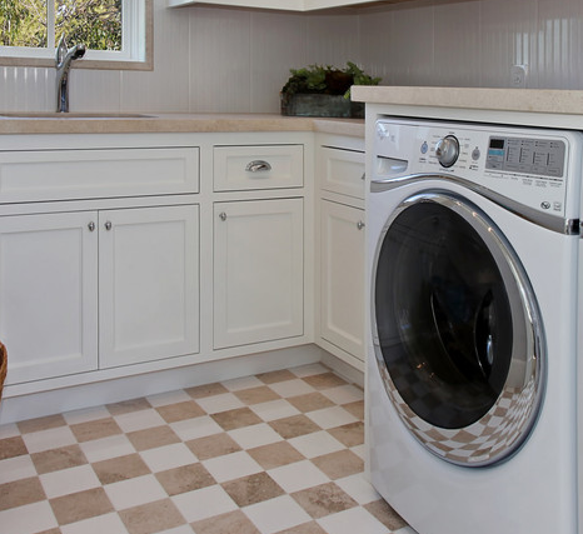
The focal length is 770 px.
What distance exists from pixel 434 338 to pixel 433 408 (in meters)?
0.14

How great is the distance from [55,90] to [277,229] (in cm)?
99

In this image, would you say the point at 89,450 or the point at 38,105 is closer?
the point at 89,450

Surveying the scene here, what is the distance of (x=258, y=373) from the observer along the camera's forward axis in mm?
2807

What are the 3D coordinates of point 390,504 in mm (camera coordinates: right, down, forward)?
(230, 542, 1908)

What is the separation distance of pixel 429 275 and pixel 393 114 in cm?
40

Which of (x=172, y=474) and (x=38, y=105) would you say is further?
(x=38, y=105)

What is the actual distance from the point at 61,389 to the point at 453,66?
70.4 inches

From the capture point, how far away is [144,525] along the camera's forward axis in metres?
1.86

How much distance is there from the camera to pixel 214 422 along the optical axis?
94.7 inches

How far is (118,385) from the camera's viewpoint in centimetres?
253

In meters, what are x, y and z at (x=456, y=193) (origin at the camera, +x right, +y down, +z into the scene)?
(0.33, -0.15, 1.55)

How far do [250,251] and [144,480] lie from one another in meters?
0.86

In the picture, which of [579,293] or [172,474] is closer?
[579,293]

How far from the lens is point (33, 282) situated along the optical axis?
226 cm

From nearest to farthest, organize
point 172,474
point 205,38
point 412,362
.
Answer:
point 412,362, point 172,474, point 205,38

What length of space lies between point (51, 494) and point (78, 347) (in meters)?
0.50

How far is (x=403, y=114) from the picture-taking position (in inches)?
69.0

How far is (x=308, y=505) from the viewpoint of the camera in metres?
1.95

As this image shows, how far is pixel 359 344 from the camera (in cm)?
254

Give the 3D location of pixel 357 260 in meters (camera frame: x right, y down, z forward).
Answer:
(0.21, -0.03, 2.51)

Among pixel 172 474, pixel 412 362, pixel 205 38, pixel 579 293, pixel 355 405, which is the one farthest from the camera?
pixel 205 38

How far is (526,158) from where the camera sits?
1.40m
